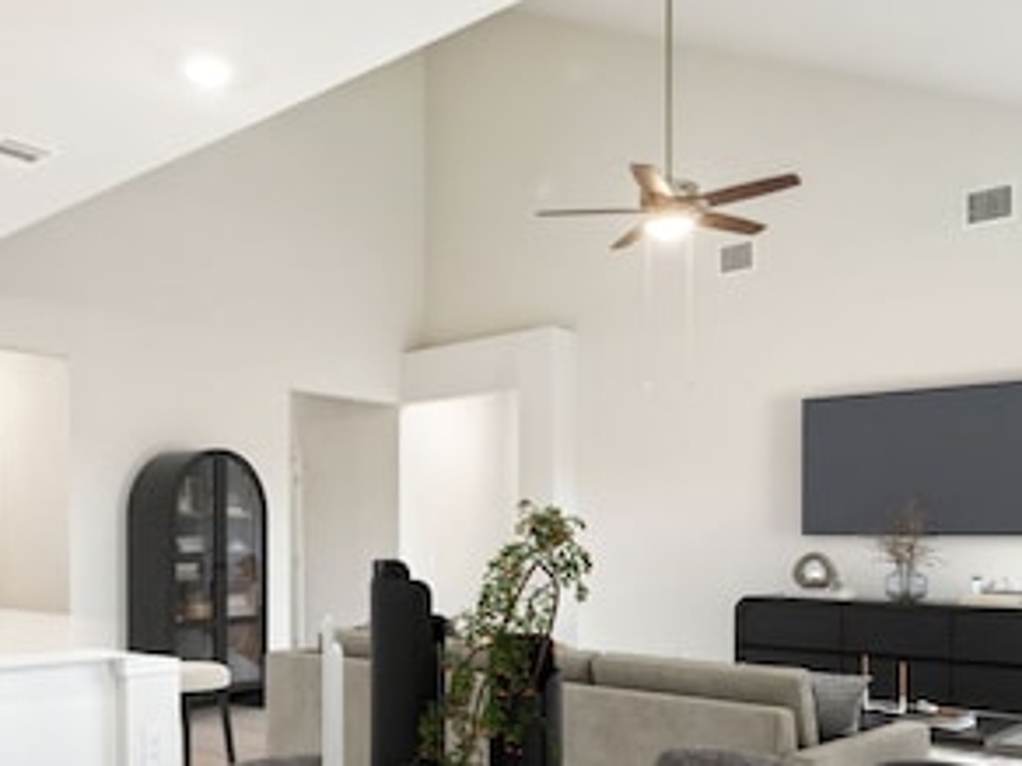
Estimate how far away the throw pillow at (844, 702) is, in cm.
382.2
